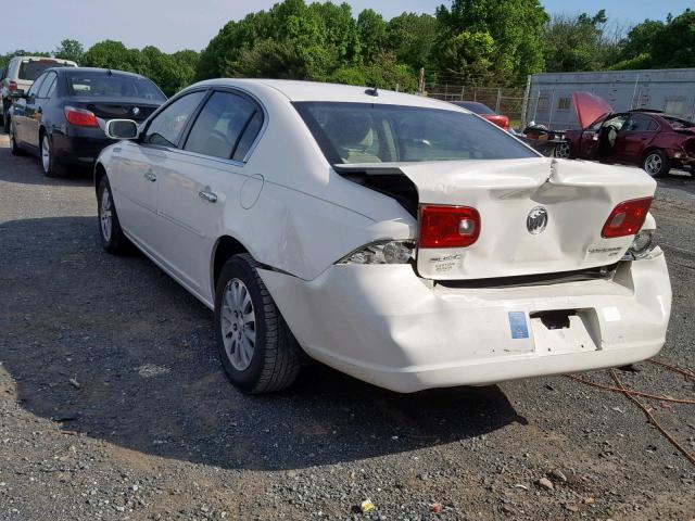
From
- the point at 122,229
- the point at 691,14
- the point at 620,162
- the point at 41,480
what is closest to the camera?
the point at 41,480

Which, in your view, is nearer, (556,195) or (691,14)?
(556,195)

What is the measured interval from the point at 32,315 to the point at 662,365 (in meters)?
4.03

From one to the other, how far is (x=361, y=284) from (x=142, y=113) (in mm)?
7773

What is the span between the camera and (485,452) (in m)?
3.10

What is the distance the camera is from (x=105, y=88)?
10.1 m

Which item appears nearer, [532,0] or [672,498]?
[672,498]

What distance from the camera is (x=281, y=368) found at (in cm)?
329

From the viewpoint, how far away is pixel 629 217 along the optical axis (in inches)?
127

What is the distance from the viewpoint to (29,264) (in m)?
5.66

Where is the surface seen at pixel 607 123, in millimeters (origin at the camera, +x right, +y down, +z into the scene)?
(6105, -3224, 16094)

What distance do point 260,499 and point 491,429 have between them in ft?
4.07

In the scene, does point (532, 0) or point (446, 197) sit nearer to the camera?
point (446, 197)

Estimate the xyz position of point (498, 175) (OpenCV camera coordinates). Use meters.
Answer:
(0.63, -0.35, 2.83)

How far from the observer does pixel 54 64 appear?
18.2 metres

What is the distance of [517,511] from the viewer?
2.66m

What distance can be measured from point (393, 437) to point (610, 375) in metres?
1.60

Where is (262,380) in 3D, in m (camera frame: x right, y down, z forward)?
(-0.41, 0.58, 3.32)

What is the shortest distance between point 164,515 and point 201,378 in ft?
3.95

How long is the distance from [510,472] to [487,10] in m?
58.7

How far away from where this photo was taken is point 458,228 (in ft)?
9.15

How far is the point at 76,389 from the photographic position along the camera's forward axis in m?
3.48

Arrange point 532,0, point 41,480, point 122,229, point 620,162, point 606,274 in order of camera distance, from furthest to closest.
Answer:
point 532,0
point 620,162
point 122,229
point 606,274
point 41,480
